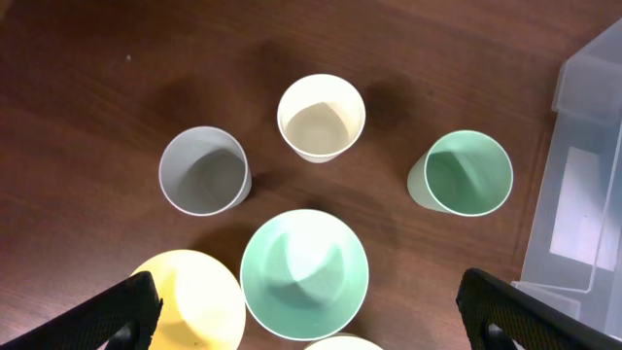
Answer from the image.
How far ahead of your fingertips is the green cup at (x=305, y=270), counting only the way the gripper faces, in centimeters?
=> 18.9 cm
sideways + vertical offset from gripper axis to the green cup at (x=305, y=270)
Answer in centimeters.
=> 0.6 cm left / 16.8 cm down
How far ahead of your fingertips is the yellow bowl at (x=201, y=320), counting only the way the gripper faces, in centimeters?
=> 15.9 cm
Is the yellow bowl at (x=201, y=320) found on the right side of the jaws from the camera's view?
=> no
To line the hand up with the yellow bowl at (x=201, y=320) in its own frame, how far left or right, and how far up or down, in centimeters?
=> 11.6 cm left / 21.0 cm down
